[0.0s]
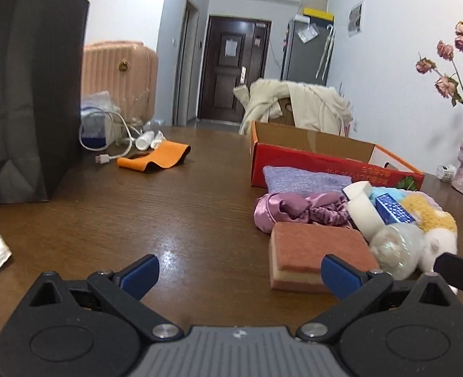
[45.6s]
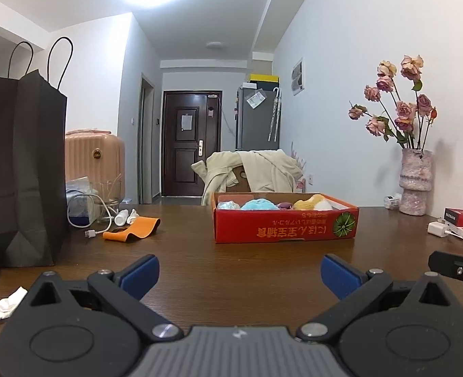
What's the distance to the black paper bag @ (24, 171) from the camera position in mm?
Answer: 309mm
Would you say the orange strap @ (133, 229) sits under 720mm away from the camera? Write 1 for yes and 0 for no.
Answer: 1
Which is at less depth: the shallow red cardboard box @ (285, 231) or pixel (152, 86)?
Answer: the shallow red cardboard box @ (285, 231)
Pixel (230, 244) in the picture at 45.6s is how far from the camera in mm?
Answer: 508mm
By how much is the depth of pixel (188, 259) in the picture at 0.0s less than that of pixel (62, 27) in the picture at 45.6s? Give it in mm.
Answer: 2174mm
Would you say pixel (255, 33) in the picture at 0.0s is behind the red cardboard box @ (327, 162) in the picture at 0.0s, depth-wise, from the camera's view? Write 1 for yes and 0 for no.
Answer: 1
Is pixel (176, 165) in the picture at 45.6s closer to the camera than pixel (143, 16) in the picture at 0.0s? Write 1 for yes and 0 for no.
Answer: 0
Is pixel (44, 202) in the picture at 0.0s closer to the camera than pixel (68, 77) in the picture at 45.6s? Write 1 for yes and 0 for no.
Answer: 1
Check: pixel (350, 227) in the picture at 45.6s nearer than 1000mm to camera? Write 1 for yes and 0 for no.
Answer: 1
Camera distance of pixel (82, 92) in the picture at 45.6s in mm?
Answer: 2579mm
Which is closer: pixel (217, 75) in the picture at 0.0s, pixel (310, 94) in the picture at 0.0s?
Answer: pixel (310, 94) in the picture at 0.0s
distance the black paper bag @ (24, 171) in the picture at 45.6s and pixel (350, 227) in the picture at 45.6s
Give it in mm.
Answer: 653mm
